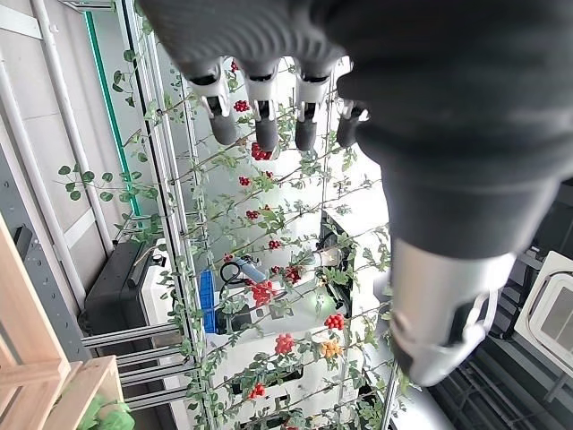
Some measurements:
For this image, determine the depth of point (341, 318). Tell me briefly.
Roughly 844 mm.
Point (342, 321) and point (410, 68): which of them is farther from the lens? Answer in a sentence.
Point (342, 321) lies farther out.
I want to know how far point (469, 330) is from point (484, 275). Answer in a sentence.
My estimate is 17 mm.
Which one is less deep in the scene, point (308, 90) or point (392, 195)? Answer in a sentence.
Point (392, 195) sits closer.
